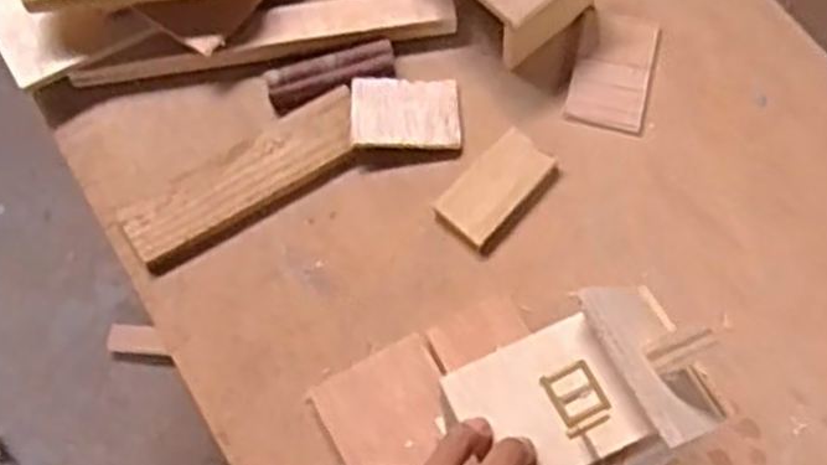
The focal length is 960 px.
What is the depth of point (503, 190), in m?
0.674
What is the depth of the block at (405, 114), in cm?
70.2
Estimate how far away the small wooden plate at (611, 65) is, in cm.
72.3
